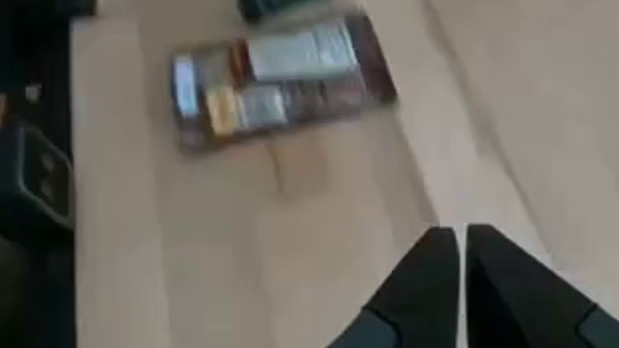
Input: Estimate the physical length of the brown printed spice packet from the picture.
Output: Approx. 5.0 inches.
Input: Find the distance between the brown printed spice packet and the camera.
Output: Approx. 14.8 inches.
